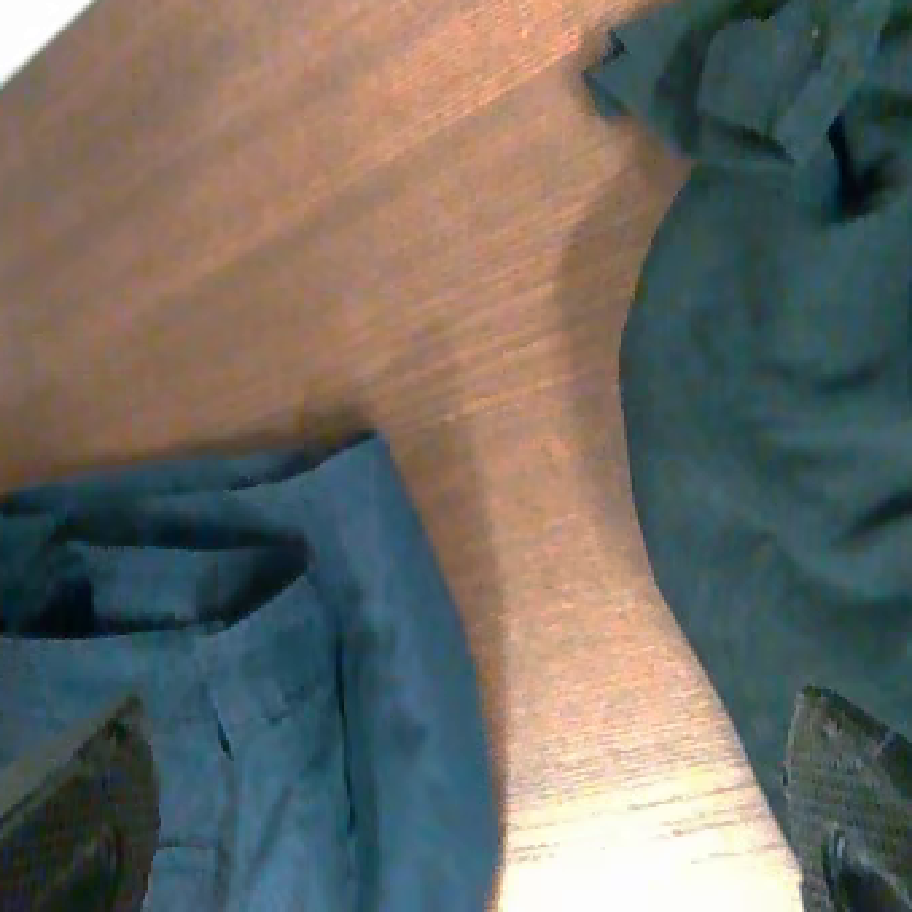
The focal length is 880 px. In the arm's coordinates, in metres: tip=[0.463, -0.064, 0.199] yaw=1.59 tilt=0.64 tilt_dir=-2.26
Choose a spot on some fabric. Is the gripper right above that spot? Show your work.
Fabric: pixel (216, 585)
Spot straight below the gripper: (796, 512)
Error right in the picture ≈ -0.213 m
Error up in the picture ≈ -0.043 m
Picture right, in the arm's axes = (cos(yaw), sin(yaw)) = (cos(1.59), sin(1.59)) = (-0.019, 1.000)
Picture up, in the arm's axes = (-sin(yaw), cos(yaw)) = (-1.000, -0.019)
Move = error right × picture right + error up × picture up = -0.213 × (-0.019, 1.000) + (-0.043) × (-1.000, -0.019) = (0.047, -0.212) m
New position = tip + move = (0.463, -0.064) + (0.047, -0.212) = (0.510, -0.276) m
Distance to move = √(0.047² + (-0.212)²) = 0.217 m
Lined up (within 0.02 m)? 0.217 ≥ 0.02, so no
